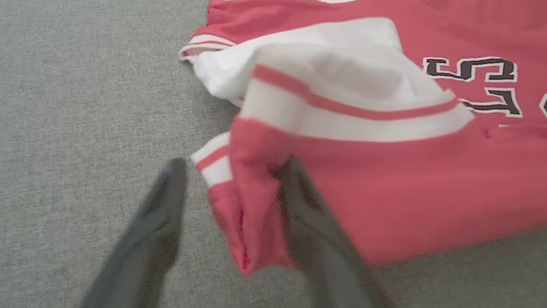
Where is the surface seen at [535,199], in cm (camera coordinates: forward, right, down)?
(15.9, 11.2, 1.9)

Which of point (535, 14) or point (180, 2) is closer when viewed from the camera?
point (180, 2)

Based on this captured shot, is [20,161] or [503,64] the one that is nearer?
[20,161]

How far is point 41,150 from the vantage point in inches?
5.76

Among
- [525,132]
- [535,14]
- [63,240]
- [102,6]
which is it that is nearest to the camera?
[63,240]

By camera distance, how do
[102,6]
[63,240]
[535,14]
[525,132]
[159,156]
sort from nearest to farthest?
[63,240] < [159,156] < [525,132] < [102,6] < [535,14]

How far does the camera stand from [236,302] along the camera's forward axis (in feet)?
0.41

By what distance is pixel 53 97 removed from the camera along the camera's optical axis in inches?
6.57

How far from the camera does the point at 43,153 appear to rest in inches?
5.73

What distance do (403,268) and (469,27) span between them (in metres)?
0.21

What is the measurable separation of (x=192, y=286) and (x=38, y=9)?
0.738 feet

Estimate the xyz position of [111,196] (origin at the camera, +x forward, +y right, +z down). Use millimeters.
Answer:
(139, -68, 18)

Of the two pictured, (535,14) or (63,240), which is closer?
(63,240)

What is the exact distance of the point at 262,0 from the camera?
24.2 centimetres

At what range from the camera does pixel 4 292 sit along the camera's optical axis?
0.11 meters

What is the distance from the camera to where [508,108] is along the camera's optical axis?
22.0 cm

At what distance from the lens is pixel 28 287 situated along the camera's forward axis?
0.368 feet

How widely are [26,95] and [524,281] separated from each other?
250 mm

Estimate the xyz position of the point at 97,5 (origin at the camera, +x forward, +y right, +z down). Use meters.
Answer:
(0.231, -0.128, -0.109)

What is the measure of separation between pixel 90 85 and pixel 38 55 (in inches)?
1.86

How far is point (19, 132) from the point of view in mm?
150

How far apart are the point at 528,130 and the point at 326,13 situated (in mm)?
148

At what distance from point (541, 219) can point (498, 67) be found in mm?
132
